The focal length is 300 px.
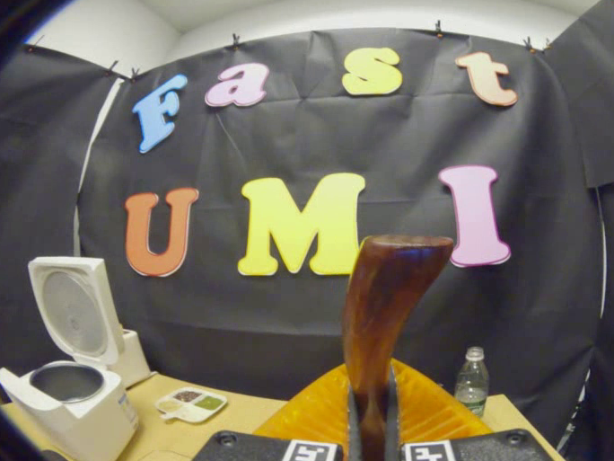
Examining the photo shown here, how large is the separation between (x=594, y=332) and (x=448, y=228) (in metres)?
0.659

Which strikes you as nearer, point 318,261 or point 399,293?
point 399,293

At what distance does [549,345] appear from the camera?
54.5 cm

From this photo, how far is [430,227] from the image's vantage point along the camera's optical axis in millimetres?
688

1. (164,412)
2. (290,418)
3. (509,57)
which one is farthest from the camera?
(509,57)

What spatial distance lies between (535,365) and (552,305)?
0.724 ft

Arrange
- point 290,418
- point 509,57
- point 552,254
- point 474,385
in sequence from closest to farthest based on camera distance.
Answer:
point 290,418 < point 474,385 < point 552,254 < point 509,57

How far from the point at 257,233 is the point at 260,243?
0.034 meters

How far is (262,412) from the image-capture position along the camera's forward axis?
56.1 cm

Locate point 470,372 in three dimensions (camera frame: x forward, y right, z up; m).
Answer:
(0.359, 0.261, -0.269)

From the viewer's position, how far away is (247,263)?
80.4 cm

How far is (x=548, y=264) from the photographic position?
584mm

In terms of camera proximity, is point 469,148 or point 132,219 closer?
point 469,148

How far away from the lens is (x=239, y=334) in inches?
29.98

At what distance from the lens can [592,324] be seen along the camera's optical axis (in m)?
0.493

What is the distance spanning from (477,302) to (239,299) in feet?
2.174

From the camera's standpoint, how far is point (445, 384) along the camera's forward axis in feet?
2.025

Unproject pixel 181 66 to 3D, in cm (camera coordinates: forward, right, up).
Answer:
(96.1, -59.5, 80.3)

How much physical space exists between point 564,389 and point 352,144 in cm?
116.2

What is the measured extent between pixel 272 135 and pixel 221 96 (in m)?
0.306

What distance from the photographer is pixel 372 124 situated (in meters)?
0.795

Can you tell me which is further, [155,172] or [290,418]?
[155,172]

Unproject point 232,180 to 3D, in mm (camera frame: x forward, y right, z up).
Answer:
(859, -238, 177)
